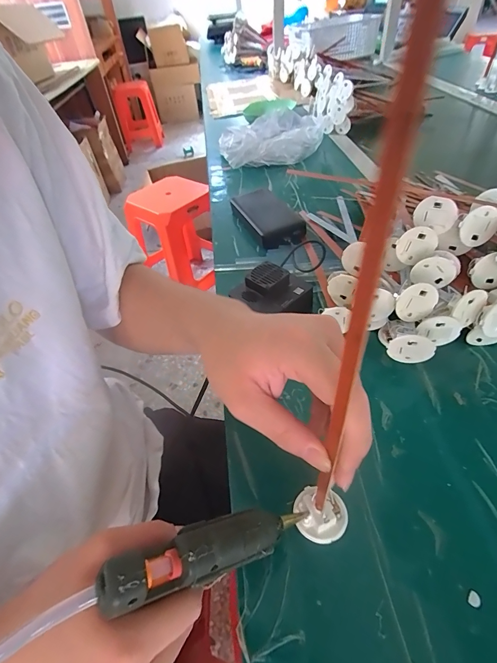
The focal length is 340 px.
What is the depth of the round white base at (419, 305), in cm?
31.6
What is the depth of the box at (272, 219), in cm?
56.1
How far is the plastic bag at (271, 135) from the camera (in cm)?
75.4
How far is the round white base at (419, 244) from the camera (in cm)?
34.0
